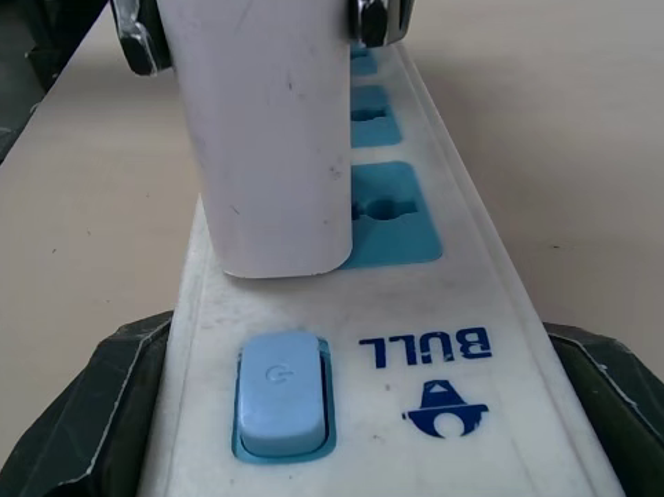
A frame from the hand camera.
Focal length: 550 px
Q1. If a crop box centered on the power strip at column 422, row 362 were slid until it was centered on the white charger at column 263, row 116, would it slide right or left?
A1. Left

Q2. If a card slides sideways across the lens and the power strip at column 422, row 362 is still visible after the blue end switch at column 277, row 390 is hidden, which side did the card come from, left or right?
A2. Left

